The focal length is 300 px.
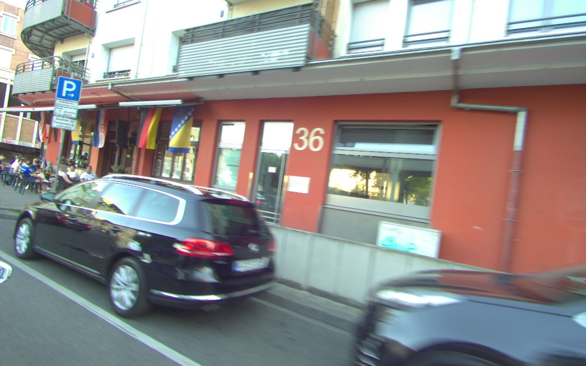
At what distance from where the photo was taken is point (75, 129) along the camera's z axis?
8349mm

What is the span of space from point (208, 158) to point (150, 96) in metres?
3.06

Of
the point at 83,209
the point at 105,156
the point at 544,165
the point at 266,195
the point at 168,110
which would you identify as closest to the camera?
the point at 83,209

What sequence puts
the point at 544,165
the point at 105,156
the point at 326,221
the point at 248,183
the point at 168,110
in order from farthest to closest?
the point at 105,156, the point at 168,110, the point at 248,183, the point at 326,221, the point at 544,165

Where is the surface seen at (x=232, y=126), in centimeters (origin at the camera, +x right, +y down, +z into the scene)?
(-204, -205, 989)

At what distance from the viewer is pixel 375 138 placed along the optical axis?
873 centimetres

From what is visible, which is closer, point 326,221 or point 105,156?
point 326,221

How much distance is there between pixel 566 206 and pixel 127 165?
1380cm

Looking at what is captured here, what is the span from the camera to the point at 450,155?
6.08 m

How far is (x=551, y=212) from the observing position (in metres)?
5.26

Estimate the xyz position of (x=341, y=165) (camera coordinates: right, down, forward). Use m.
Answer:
(1.37, -0.72, 8.81)

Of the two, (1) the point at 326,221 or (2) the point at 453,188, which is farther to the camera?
(1) the point at 326,221

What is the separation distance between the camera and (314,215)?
742cm

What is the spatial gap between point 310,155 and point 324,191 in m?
0.94

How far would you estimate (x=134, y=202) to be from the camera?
11.6 ft

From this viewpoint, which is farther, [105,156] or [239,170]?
[105,156]

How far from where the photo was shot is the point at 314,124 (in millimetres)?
7631

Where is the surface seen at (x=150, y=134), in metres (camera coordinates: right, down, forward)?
(-4.93, -1.85, 10.30)

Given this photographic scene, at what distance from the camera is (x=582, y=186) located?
16.6ft

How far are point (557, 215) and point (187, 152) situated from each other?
9.50 meters

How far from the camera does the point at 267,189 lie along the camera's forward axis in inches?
371

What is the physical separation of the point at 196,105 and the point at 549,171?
8956mm

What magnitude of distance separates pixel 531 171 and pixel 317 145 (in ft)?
14.1
